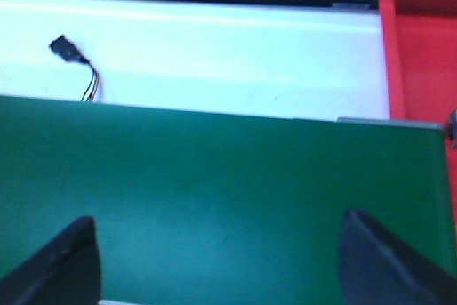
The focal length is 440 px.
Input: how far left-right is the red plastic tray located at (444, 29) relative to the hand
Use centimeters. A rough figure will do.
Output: 22 centimeters right
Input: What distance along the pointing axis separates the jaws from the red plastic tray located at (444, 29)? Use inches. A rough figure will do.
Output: 14 inches
